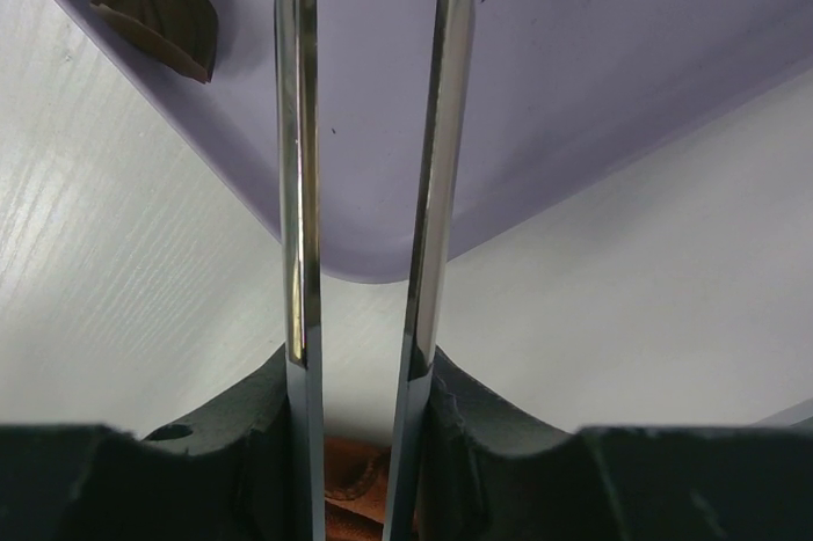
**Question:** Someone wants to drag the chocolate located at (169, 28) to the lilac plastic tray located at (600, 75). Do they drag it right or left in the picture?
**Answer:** right

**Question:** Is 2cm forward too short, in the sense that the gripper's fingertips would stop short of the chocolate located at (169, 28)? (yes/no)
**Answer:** yes

